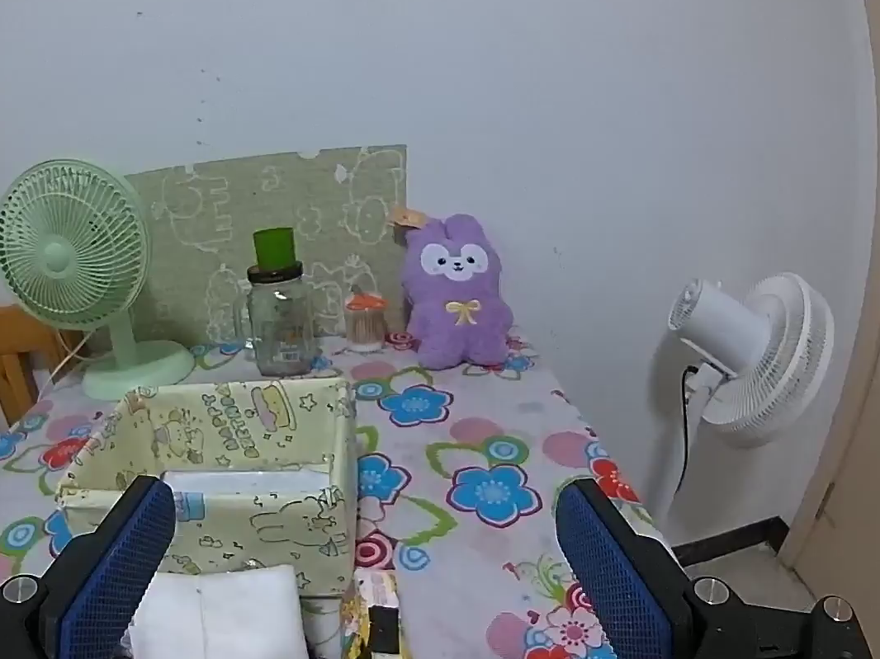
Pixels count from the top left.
Between the green desk fan at (76,274) and the pale yellow cartoon-print box at (278,521), the more distant from the lens is the green desk fan.
The purple plush rabbit at (456,294) lies at roughly 25.3 inches from the camera.
Of the white floor fan at (757,348) and the yellow tissue pack at (377,637), the camera is closer to the yellow tissue pack.
The purple plush rabbit at (456,294) measures 4.9 inches across.
